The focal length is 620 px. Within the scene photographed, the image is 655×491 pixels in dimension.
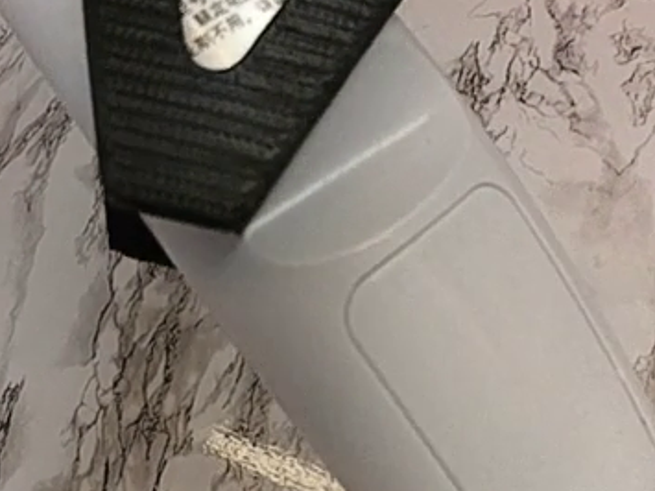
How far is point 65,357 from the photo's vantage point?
0.973ft

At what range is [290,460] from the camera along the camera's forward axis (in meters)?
0.245

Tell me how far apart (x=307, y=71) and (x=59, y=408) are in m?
0.276

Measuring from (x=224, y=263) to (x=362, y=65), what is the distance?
2.6 centimetres

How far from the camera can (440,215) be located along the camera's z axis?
0.223 ft

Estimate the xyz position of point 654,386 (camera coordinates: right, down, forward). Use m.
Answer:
(0.131, 0.054, 0.222)

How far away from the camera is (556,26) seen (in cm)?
32.0

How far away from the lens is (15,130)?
1.315 feet

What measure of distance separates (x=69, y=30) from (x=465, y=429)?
63mm

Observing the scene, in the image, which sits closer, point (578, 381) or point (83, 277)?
point (578, 381)

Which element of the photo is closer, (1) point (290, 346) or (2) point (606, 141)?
(1) point (290, 346)

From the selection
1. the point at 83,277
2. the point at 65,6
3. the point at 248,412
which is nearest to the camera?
the point at 65,6

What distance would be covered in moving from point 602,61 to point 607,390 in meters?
0.280

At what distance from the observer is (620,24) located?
0.311 m

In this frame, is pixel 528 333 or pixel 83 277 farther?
pixel 83 277

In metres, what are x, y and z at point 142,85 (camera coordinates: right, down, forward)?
(-0.017, -0.015, 0.056)

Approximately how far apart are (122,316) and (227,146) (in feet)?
0.863

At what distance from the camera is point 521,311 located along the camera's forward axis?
0.069m

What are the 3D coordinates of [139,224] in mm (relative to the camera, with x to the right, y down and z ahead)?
(-24, -3, 77)

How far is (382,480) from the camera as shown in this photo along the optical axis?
0.234 feet

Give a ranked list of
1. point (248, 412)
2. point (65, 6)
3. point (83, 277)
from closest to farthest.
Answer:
point (65, 6) → point (248, 412) → point (83, 277)

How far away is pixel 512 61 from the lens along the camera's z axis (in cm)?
31.6

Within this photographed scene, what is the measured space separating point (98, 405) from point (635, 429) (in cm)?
26.0
